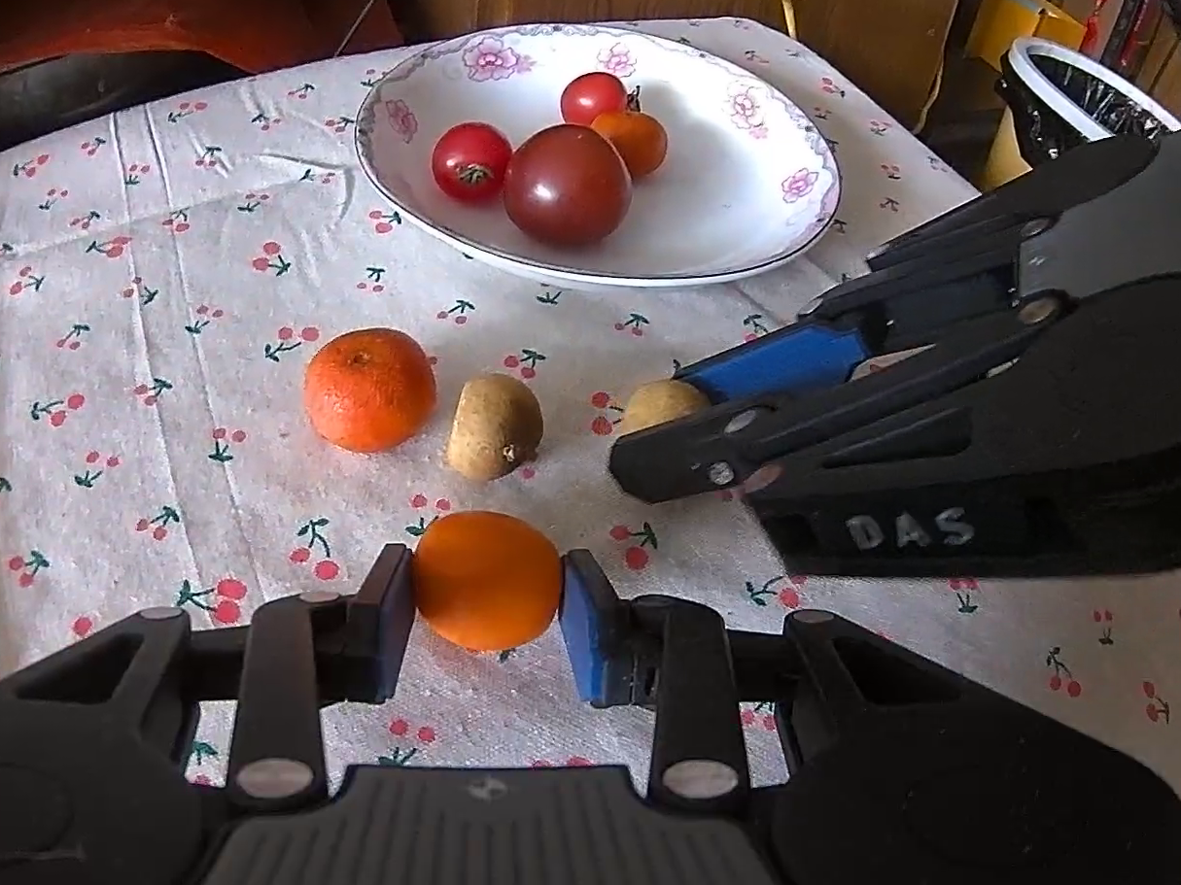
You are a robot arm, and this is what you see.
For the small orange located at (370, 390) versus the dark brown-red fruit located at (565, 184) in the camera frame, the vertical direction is down.
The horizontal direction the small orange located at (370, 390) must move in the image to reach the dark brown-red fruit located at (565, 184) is right.
